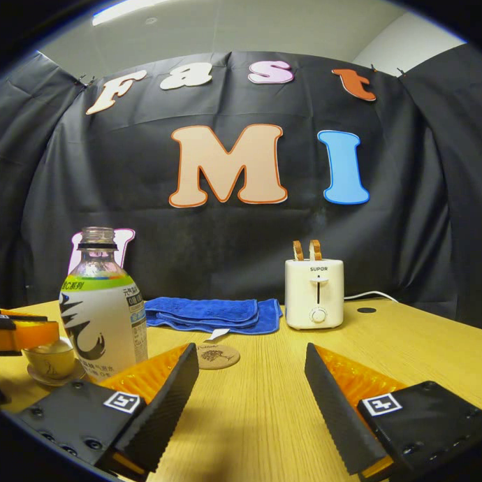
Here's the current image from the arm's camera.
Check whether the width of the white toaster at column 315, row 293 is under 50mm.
No.

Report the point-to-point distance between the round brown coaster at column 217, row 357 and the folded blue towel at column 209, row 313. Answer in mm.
199mm.

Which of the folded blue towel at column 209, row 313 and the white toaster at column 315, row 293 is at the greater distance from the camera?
The folded blue towel.

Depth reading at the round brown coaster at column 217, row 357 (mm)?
341mm.

